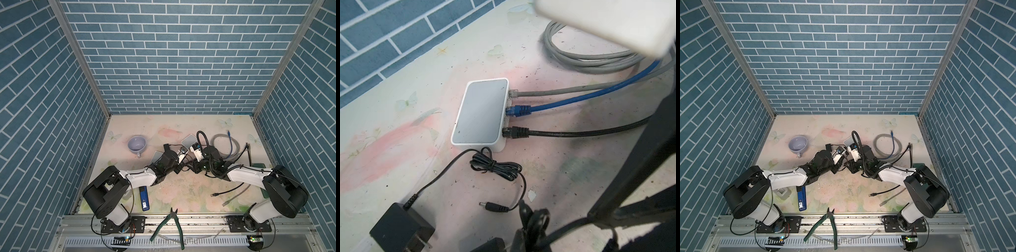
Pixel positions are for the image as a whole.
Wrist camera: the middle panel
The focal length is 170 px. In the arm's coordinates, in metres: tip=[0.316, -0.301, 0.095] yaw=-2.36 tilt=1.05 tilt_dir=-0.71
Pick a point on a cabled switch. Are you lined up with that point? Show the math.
Cabled switch: pixel (480, 111)
Where the gripper would land if it went straight down: (527, 236)
Offset right in the picture ≈ -0.076 m
Offset up in the picture ≈ 0.150 m
Picture right, in the arm's axes = (cos(yaw), sin(yaw)) = (cos(-2.36), sin(-2.36)) = (-0.710, -0.704)
Picture up, in the arm's axes = (-sin(yaw), cos(yaw)) = (0.704, -0.710)
Move = offset right * picture right + offset up * picture up = -0.076 * (-0.710, -0.704) + 0.150 * (0.704, -0.710) = (0.160, -0.053) m
Goal = tip + move = (0.316, -0.301) + (0.160, -0.053) = (0.476, -0.354) m
Distance to move = sqrt(0.160^2 + (-0.053)^2) = 0.169 m
Lined up (within 0.02 m)? 0.169 >= 0.02, so no
